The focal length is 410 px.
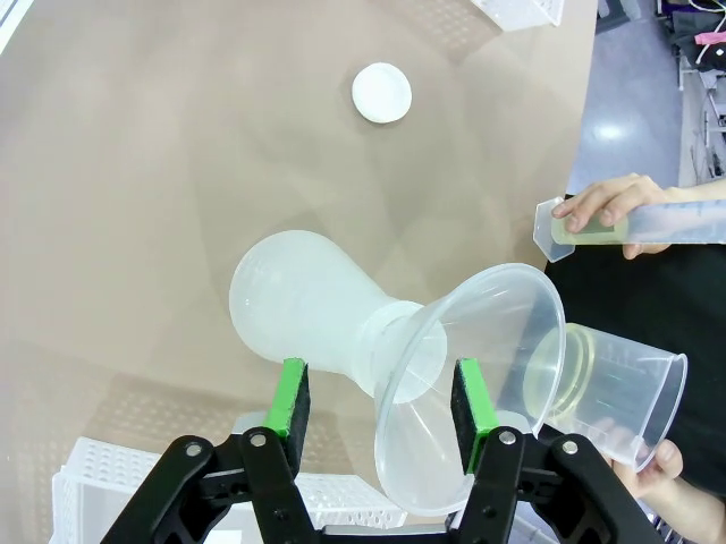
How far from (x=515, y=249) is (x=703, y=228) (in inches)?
8.77

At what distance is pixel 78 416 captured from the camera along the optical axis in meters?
0.250

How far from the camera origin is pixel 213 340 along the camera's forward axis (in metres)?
0.300

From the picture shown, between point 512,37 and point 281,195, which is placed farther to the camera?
point 512,37

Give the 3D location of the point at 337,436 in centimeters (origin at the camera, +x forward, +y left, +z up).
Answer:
(36.2, 2.6, -14.8)

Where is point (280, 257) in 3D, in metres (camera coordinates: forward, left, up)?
(0.306, 0.064, 0.015)

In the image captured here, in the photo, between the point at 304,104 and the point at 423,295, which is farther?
the point at 423,295

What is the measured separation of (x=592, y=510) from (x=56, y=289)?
12.71 inches

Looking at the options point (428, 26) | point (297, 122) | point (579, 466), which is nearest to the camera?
point (579, 466)

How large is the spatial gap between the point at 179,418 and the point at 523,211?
409 mm

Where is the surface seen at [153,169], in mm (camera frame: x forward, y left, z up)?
(263, 153, 79)

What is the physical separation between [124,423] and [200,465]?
0.792ft

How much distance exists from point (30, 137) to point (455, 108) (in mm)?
380

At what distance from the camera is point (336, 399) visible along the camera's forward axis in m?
0.357

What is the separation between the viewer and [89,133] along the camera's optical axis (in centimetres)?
23.5

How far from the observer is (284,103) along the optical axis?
303 millimetres

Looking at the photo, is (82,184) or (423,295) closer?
(82,184)

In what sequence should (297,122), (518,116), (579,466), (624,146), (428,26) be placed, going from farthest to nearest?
(624,146)
(518,116)
(428,26)
(297,122)
(579,466)

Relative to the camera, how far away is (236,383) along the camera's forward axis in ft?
1.021

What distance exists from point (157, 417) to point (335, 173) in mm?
246

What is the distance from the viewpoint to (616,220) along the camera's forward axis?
0.305 metres

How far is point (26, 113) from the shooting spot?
8.16 inches

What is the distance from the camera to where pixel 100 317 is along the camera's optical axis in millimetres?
255
